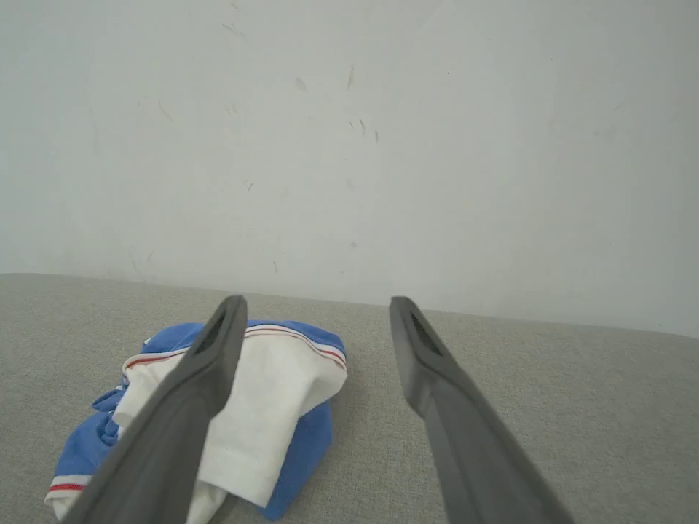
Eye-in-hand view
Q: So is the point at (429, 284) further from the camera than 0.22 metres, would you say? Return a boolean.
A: True
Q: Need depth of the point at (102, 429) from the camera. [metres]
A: 0.22 metres
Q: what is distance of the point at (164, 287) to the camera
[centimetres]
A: 48 centimetres
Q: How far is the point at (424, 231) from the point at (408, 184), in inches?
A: 3 inches
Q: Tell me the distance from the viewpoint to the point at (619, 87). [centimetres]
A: 41 centimetres
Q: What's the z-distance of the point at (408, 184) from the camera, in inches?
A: 19 inches
